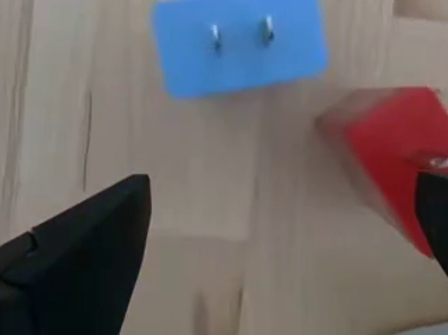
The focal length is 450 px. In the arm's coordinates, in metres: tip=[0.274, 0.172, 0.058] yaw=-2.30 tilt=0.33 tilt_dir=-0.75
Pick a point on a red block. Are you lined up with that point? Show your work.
Red block: at (402, 160)
Spot straight below the gripper: (272, 159)
Gap right in the picture ~ 0.032 m
Gap up in the picture ~ 0.007 m
Picture right, in the arm's axes = (cos(yaw), sin(yaw)) = (cos(-2.30), sin(-2.30)) = (-0.666, -0.746)
Picture up, in the arm's axes = (-sin(yaw), cos(yaw)) = (0.746, -0.666)
Move = gap right * picture right + gap up * picture up = 0.032 * (-0.666, -0.746) + 0.007 * (0.746, -0.666) = (-0.016, -0.029) m
New position = tip + move = (0.274, 0.172) + (-0.016, -0.029) = (0.258, 0.143) m
Length of the move = sqrt((-0.016)**2 + (-0.029)**2) = 0.033 m
Lined up (within 0.02 m)? 0.033 >= 0.02, so no
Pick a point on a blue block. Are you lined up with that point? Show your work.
Blue block: at (240, 35)
Spot straight below the gripper: (272, 159)
Gap right in the picture ~ -0.013 m
Gap up in the picture ~ 0.040 m
Picture right, in the arm's axes = (cos(yaw), sin(yaw)) = (cos(-2.30), sin(-2.30)) = (-0.666, -0.746)
Picture up, in the arm's axes = (-sin(yaw), cos(yaw)) = (0.746, -0.666)
Move = gap right * picture right + gap up * picture up = -0.013 * (-0.666, -0.746) + 0.040 * (0.746, -0.666) = (0.038, -0.017) m
New position = tip + move = (0.274, 0.172) + (0.038, -0.017) = (0.312, 0.155) m
Length of the move = sqrt(0.038**2 + (-0.017)**2) = 0.042 m
Lined up (within 0.02 m)? 0.042 >= 0.02, so no
